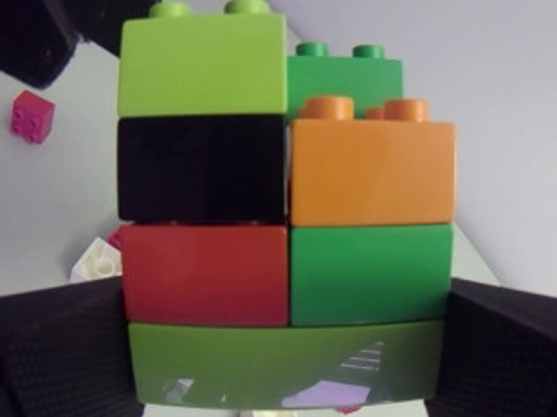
If each object's y is its pixel distance from the top edge of the image, which is nearer zero, the black block at (197, 163) or the green brick at (370, 271)?
Options: the black block | the green brick
Answer: the black block
Which side of the photo, bottom or top, should a crop start from so that the black block at (197, 163) disappears before the green brick at (370, 271)?
Options: bottom | top
Answer: top
After a horizontal flip of the picture, which one should I tell a viewer is the leftmost, the black block at (197, 163) or the green brick at (370, 271)?
Options: the green brick | the black block
Answer: the green brick
Sweeping your gaze from the left side of the picture, which of the green brick at (370, 271) or the black block at (197, 163) would you notice earlier?
Options: the black block | the green brick
Answer: the black block
